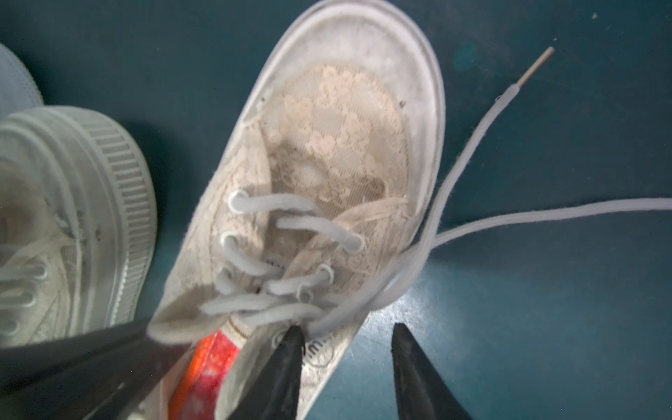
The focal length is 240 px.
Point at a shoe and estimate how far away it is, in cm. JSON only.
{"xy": [299, 187], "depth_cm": 11.4}
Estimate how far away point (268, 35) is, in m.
0.148
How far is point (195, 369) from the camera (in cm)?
11.7
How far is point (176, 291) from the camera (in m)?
0.103
